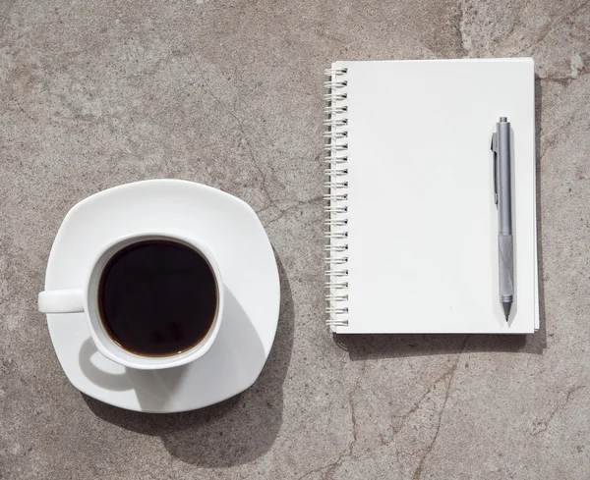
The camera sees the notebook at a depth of 0.686 meters.
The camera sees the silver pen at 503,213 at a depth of 0.675 meters.
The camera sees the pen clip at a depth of 0.683 meters.
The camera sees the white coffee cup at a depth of 0.613 meters.
